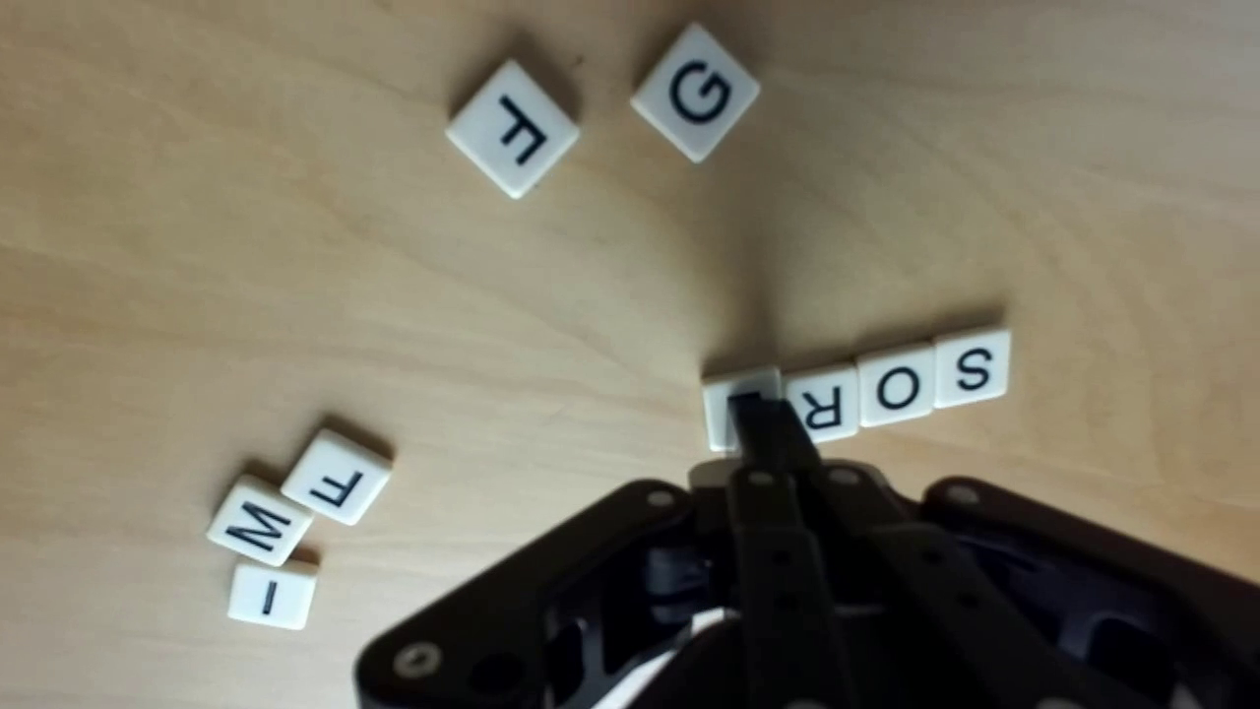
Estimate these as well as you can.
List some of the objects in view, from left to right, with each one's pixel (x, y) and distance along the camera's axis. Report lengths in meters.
1. white letter tile: [254, 521], 0.168 m
2. white letter tile: [281, 597], 0.179 m
3. white letter tile: [337, 478], 0.166 m
4. white letter tile: [510, 129], 0.136 m
5. white letter tile: [696, 94], 0.138 m
6. white letter tile: [826, 403], 0.172 m
7. white letter tile: [898, 385], 0.171 m
8. white letter tile: [973, 366], 0.171 m

